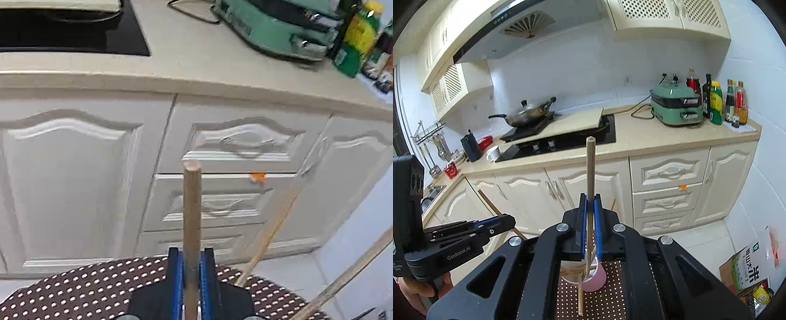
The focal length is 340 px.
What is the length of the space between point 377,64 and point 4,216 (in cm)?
112.4

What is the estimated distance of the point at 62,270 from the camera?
96.2cm

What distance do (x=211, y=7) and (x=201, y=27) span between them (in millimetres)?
212

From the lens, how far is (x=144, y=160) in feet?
2.399

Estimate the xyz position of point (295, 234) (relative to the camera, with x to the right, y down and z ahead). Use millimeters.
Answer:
(364, 270, 1194)

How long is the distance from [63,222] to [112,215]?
12.7cm

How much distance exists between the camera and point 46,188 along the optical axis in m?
0.707

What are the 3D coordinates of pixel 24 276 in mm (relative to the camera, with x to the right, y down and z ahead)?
(-552, 367, 945)

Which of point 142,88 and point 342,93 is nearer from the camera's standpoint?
point 142,88

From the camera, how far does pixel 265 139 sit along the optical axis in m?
0.789

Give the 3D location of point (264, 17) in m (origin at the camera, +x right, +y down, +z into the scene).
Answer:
(0.161, -0.337, 0.745)

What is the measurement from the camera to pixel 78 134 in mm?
632

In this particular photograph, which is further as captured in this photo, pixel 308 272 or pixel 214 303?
pixel 308 272

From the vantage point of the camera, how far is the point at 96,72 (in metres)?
0.548

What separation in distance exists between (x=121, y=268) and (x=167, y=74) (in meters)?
0.354

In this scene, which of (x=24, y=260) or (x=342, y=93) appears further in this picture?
(x=24, y=260)

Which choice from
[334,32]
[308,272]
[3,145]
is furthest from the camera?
[308,272]

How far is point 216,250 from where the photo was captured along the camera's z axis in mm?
1117

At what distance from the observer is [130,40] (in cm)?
66.3

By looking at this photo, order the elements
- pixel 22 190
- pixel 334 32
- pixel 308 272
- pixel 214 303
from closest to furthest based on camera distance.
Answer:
pixel 214 303 → pixel 22 190 → pixel 334 32 → pixel 308 272

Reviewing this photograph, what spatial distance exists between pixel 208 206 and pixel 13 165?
51.0cm

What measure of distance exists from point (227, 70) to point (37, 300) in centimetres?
54.5

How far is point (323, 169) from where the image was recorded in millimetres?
941
